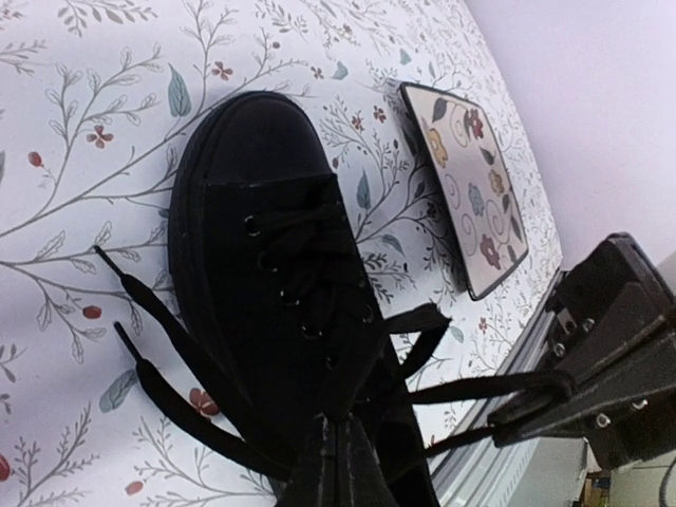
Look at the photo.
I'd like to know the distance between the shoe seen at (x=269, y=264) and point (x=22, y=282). Approx. 0.105m
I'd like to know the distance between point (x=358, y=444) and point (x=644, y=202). Approx. 0.807m
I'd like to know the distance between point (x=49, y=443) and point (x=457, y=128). Approx. 0.430m
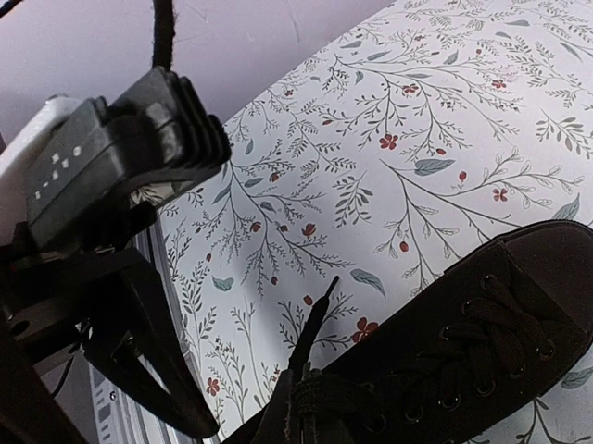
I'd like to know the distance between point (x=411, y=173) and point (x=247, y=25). Approx. 0.362m
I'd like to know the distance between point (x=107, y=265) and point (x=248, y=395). Approx. 0.149m
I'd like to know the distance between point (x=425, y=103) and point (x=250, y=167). Approx. 0.193m
